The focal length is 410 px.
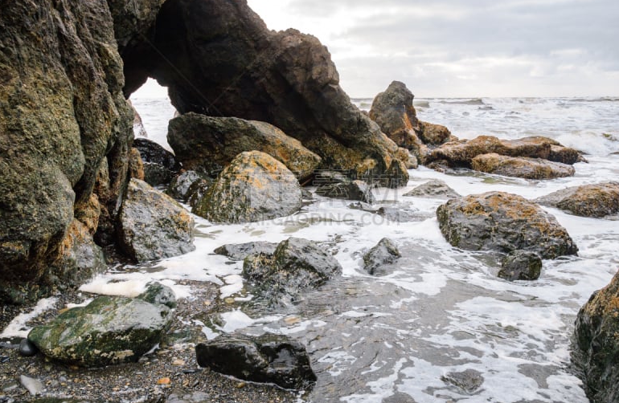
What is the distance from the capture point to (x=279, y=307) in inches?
148

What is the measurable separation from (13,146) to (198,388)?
2010 millimetres

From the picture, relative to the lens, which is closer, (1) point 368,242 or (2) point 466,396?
(2) point 466,396

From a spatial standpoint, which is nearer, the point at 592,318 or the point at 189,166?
the point at 592,318

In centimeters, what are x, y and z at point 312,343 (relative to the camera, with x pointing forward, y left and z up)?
(320, -2, -111)

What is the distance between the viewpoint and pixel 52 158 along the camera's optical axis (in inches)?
120

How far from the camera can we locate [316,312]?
3694 mm

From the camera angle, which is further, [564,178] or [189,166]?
[564,178]

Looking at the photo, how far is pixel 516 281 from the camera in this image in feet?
14.5

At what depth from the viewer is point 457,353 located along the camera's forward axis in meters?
3.08

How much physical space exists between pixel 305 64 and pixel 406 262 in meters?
6.06

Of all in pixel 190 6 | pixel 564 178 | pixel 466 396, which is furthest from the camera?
pixel 564 178

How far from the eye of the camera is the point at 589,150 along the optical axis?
17.9 metres

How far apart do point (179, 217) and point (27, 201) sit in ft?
8.16

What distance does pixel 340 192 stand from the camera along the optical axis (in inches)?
336

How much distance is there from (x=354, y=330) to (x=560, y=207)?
596 centimetres

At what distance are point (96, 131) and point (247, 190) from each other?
10.3ft

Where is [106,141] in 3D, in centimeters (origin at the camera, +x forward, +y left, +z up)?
(393, 196, 58)

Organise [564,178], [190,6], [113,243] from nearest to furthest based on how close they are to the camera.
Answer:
1. [113,243]
2. [190,6]
3. [564,178]

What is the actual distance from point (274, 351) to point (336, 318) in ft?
3.30

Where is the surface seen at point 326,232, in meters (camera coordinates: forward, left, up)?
(6.17, -0.26, -0.47)

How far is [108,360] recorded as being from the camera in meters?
2.68

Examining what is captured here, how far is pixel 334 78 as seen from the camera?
9.43 meters
